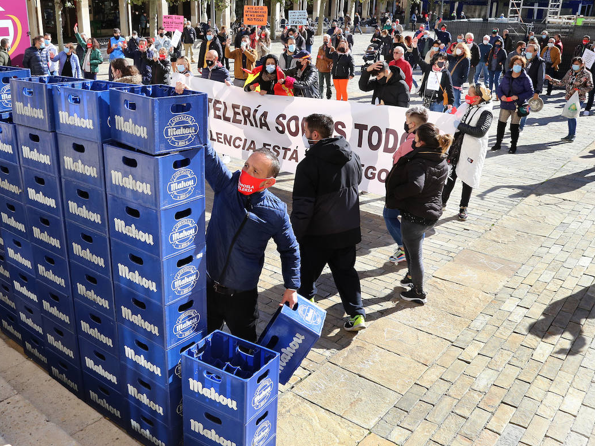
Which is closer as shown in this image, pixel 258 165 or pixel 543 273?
pixel 258 165

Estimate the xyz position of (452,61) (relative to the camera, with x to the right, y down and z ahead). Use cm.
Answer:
(428, -446, 1615)

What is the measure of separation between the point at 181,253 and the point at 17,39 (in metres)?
12.7

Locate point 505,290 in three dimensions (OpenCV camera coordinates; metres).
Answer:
(2.36, 0.77, 6.70)

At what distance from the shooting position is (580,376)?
5.21m

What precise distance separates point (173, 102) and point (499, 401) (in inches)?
141

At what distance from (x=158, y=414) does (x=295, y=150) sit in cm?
586

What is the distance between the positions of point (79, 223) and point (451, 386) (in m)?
3.32

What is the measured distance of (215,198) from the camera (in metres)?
4.29

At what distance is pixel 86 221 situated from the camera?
11.9 ft

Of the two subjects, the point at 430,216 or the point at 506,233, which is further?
the point at 506,233

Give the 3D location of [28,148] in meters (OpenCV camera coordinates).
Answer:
(-1.84, -0.51, 3.83)

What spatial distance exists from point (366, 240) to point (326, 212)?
9.22 ft

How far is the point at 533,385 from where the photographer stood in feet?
16.6

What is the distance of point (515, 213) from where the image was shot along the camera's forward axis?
9.15 meters

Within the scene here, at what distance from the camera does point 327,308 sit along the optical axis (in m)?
6.11

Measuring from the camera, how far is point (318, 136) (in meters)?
5.35

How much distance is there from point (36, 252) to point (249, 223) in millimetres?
1602

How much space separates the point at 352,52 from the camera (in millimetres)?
35532

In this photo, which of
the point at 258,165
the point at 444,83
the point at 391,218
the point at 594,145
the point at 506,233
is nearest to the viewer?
the point at 258,165

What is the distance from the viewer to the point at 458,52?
50.8ft

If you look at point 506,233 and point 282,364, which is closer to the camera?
point 282,364

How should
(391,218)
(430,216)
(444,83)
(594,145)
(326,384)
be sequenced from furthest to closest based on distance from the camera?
(594,145) → (444,83) → (391,218) → (430,216) → (326,384)
